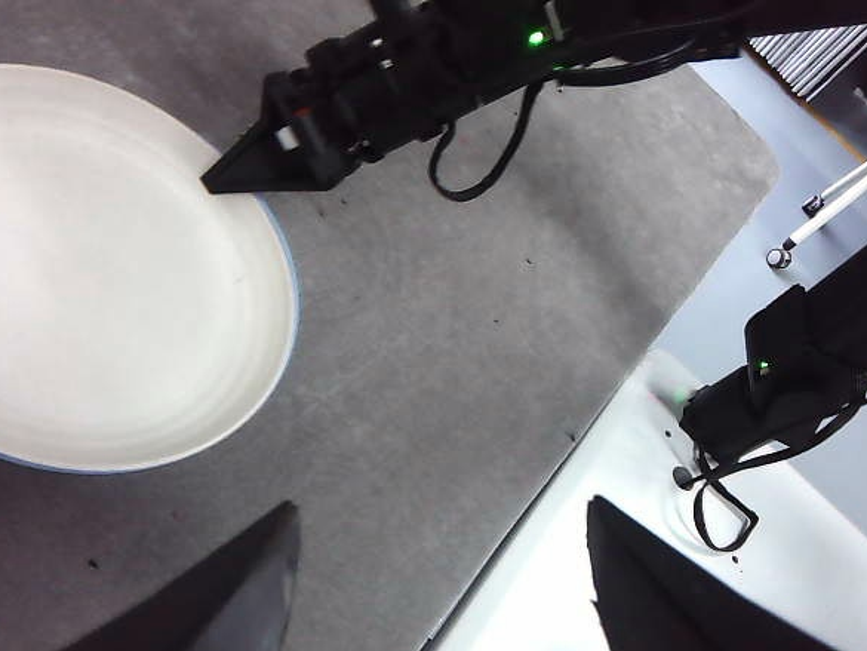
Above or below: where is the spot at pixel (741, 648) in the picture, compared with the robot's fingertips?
Below.
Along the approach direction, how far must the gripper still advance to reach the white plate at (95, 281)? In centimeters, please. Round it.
Approx. 22cm.
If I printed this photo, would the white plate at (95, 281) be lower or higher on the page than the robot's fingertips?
Higher.
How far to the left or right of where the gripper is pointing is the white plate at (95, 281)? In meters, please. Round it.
0.17m left.
